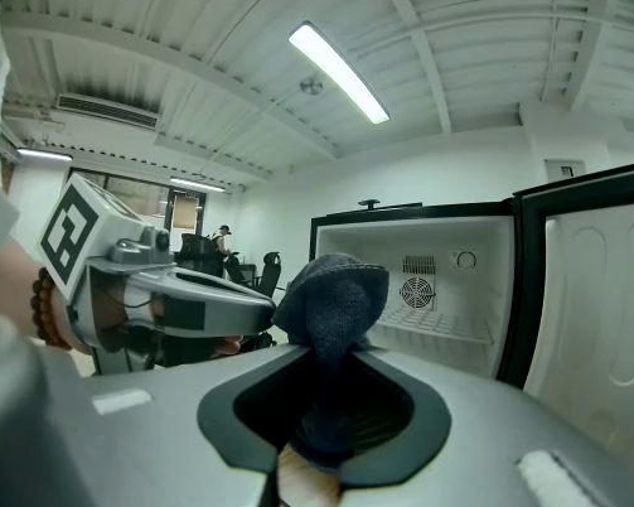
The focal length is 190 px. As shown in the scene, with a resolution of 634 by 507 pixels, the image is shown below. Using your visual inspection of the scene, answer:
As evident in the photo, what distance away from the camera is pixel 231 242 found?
483.6 centimetres

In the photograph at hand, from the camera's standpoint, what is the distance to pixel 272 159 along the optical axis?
347.7 cm

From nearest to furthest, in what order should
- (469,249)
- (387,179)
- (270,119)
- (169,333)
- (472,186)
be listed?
(169,333), (469,249), (472,186), (270,119), (387,179)

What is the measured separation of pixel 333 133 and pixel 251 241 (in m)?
2.952

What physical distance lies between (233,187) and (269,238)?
1.830 metres

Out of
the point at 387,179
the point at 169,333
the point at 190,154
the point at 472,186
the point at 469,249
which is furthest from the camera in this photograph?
the point at 190,154

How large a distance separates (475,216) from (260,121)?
9.761 feet

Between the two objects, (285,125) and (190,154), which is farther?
(190,154)

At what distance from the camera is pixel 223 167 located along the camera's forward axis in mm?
3432

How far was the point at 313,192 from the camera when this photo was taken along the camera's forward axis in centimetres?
329.4

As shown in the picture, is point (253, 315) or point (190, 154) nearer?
point (253, 315)

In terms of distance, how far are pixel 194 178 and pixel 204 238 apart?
3.721 meters

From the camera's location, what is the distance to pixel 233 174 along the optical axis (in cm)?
394.9

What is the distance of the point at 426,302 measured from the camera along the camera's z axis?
1.468 feet

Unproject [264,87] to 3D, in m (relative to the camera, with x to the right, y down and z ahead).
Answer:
(-0.626, -1.856, 1.704)

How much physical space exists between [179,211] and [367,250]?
4.826m

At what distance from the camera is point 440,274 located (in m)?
0.434

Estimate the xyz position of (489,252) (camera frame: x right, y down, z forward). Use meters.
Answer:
(0.364, 0.000, 0.314)

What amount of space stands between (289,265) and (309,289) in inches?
131.93

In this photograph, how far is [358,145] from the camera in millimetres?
2759

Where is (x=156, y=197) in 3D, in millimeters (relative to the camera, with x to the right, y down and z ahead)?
(-3623, -1236, 3532)

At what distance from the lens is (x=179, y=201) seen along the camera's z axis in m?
3.869

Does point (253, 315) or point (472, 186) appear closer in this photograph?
point (253, 315)
